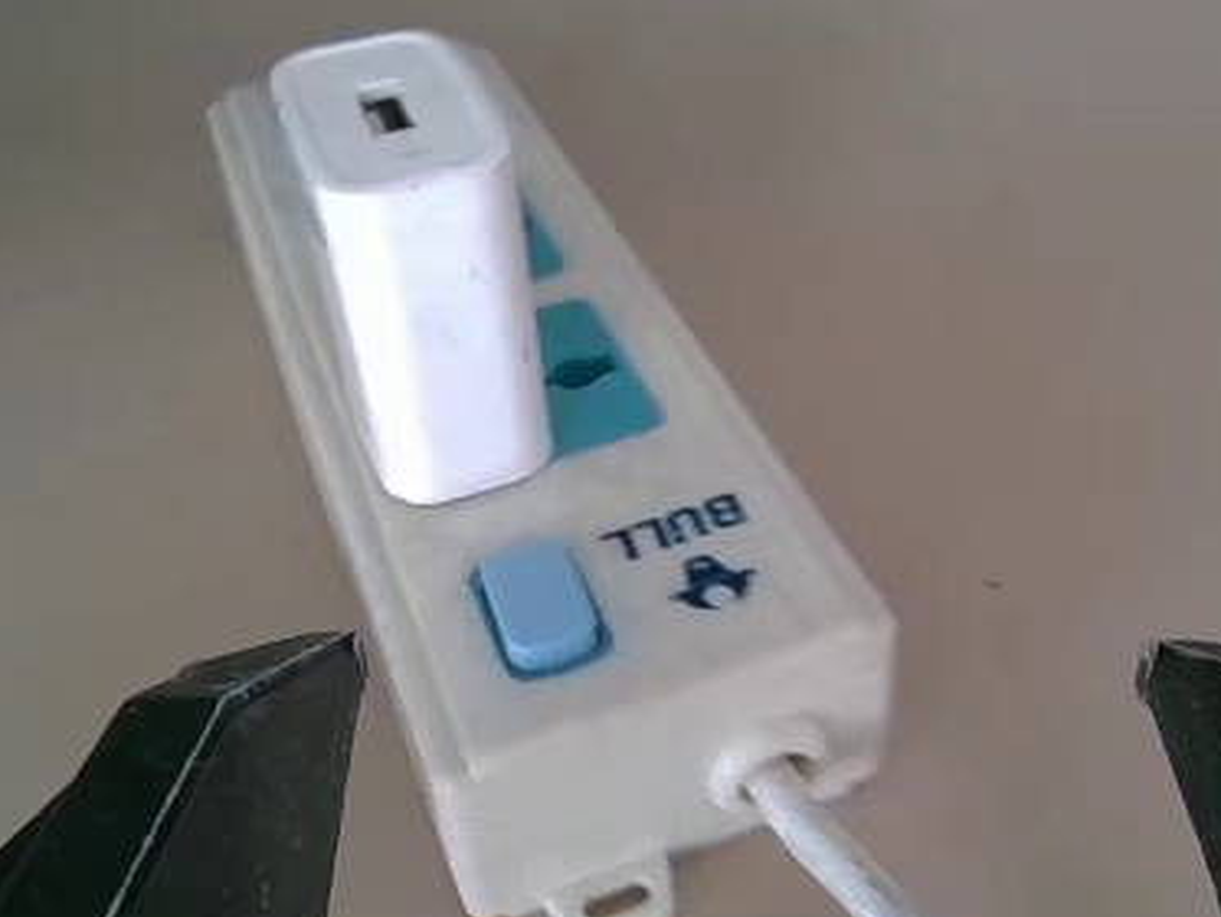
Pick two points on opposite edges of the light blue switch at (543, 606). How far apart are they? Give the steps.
True size ≈ 1.3 cm
Edges: (492, 625), (588, 591)
Size in pixels = √((588 - 492)² + (625 - 591)²) = 102 px
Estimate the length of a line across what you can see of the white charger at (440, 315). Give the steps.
True size ≈ 6.1 cm
Edges: (370, 37), (484, 488)
Size in pixels = √((484 - 370)² + (488 - 37)²) = 465 px
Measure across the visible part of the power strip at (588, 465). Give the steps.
True size ≈ 6.2 cm
Edges: (345, 549), (744, 412)
Size in pixels = √((744 - 345)² + (549 - 412)²) = 422 px
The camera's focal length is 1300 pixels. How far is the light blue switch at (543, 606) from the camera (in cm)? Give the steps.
Depth = focal length × true size / size in pixels = 1300 × 1.3 / 102 = 16.6 cm
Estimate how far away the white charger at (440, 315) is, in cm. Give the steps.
Depth = focal length × true size / size in pixels = 1300 × 6.1 / 465 = 17.1 cm
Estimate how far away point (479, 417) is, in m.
0.172
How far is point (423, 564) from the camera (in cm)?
17.4
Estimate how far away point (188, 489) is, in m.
0.232
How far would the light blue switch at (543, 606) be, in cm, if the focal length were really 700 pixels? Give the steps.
Depth = focal length × true size / size in pixels = 700 × 1.3 / 102 = 8.9 cm
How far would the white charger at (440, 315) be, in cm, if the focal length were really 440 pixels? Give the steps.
Depth = focal length × true size / size in pixels = 440 × 6.1 / 465 = 5.8 cm
